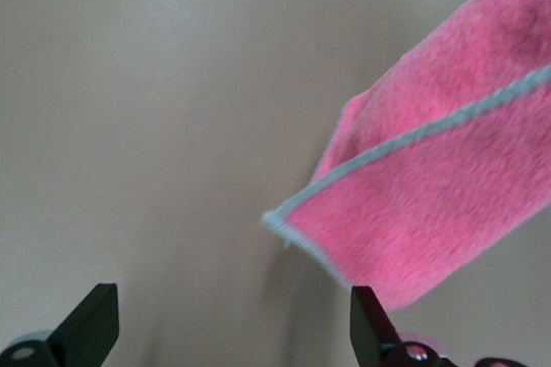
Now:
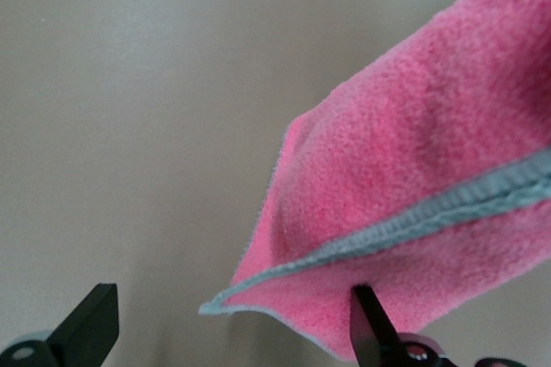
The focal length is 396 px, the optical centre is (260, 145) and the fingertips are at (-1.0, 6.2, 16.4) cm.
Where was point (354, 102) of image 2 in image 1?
[443, 29]
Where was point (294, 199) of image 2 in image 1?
[374, 119]
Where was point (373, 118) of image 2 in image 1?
[465, 33]
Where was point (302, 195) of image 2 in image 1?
[384, 112]
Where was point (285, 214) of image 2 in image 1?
[362, 135]
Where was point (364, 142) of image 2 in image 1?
[454, 54]
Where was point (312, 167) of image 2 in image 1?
[394, 90]
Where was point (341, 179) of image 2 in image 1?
[427, 91]
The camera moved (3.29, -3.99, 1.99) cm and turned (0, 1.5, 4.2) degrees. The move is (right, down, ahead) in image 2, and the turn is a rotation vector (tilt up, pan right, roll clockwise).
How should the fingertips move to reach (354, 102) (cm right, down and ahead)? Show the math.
In image 1: (443, 29)
Lens distortion: small
Corrected for the turn = (443, 29) rotated by (0, -1.5, -4.2) degrees = (422, 18)
Disparity in y = 18 - 102 = -84 px
Pixels from centre = 18 - 145 = -127 px
Depth = (focal length * move down - pixels from centre * move ahead) / disparity = (396 * (-3.99) - (-127) * 1.99) / (-84) = (-1580.04 - (-252.73)) / (-84) = -1327.31 / (-84) = 15.8 cm
Right of the camera = (x - centre x) * depth / focal length = (354 - 260) * 15.8 / 396 = 3.8 cm
Down from the camera = (y - centre y) * depth / focal length = (102 - 145) * 15.8 / 396 = -1.7 cm
From the fingertips = (right, down, depth) - fingertips = (3.8, -1.7, 15.8) - (-1.0, 6.2, 16.4) = (4.8, -7.9, -0.6) cm
Would closing now pinch that exact spot? no
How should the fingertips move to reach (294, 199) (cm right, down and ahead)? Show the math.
In image 1: (374, 119)
Lens distortion: small
Corrected for the turn = (374, 119) rotated by (0, -1.5, -4.2) degrees = (361, 111)
Disparity in y = 111 - 199 = -88 px
Pixels from centre = 111 - 145 = -34 px
Depth = (focal length * move down - pixels from centre * move ahead) / disparity = (396 * (-3.99) - (-34) * 1.99) / (-88) = (-1580.04 - (-67.66)) / (-88) = -1512.38 / (-88) = 17.2 cm
Right of the camera = (x - centre x) * depth / focal length = (294 - 260) * 17.2 / 396 = 1.5 cm
Down from the camera = (y - centre y) * depth / focal length = (199 - 145) * 17.2 / 396 = 2.3 cm
From the fingertips = (right, down, depth) - fingertips = (1.5, 2.3, 17.2) - (-1.0, 6.2, 16.4) = (2.5, -3.9, 0.8) cm
Would closing now pinch that exact spot? no
